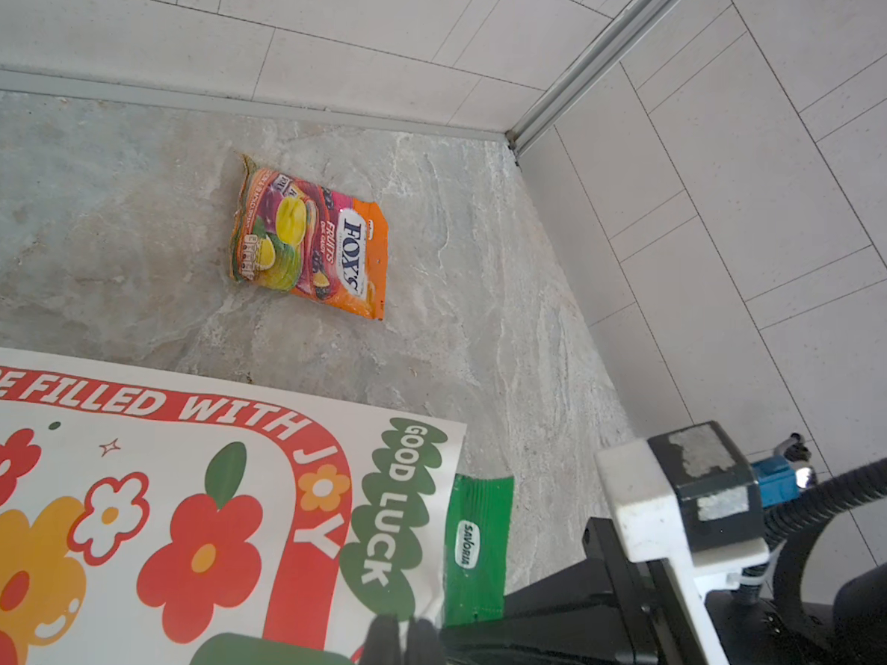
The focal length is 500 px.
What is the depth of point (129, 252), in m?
0.42
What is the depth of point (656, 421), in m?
0.75
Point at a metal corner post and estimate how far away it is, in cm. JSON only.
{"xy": [631, 16], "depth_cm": 66.6}
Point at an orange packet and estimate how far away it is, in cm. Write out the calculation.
Location: (314, 240)
Edge pixels: (236, 216), (388, 260)
Span in pixels = √((388 - 236)² + (260 - 216)²) = 158 px
Physical span ≈ 16.4 cm
Distance from the camera = focal length × physical span / span in pixels = 500 × 16.4 / 158 = 51.9 cm
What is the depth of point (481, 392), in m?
0.58
